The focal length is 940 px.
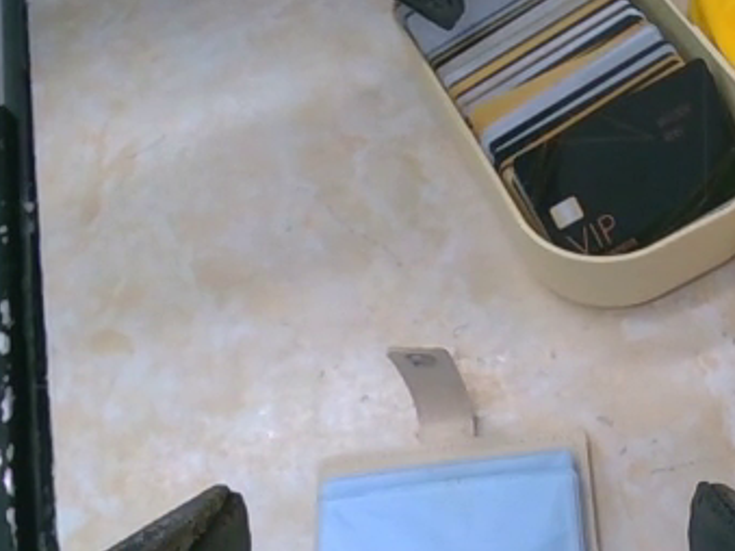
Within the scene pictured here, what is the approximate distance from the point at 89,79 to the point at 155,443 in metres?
0.218

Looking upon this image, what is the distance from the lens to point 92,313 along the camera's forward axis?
43.8 centimetres

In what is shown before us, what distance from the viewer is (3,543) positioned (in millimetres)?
387

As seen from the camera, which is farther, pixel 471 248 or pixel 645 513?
pixel 471 248

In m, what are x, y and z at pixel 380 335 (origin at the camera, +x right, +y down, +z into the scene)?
(0.007, 0.025, 0.388)

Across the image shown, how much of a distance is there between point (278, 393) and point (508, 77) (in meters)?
0.160

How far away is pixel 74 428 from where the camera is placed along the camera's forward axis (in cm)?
40.8

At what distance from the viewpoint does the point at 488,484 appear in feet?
1.082

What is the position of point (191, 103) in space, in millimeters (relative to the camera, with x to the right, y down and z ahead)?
(-84, -83, 490)

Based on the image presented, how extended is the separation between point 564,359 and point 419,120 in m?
0.142

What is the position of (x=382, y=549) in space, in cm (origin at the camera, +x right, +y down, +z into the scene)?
(0.6, 9.8, 32.8)

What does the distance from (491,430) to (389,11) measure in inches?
9.20

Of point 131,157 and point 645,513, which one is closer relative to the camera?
point 645,513

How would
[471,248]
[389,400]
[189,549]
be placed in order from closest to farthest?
[189,549] < [389,400] < [471,248]

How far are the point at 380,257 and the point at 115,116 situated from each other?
0.174 metres

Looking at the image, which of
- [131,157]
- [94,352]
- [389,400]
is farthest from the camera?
[131,157]

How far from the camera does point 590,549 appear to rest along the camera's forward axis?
31.2 centimetres

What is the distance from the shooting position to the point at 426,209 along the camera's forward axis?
415 mm

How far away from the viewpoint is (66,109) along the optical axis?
513 millimetres

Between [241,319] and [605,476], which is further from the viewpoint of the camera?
[241,319]

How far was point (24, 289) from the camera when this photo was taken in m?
0.465

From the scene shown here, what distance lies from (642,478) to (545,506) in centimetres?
3.8

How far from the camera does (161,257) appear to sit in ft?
1.455
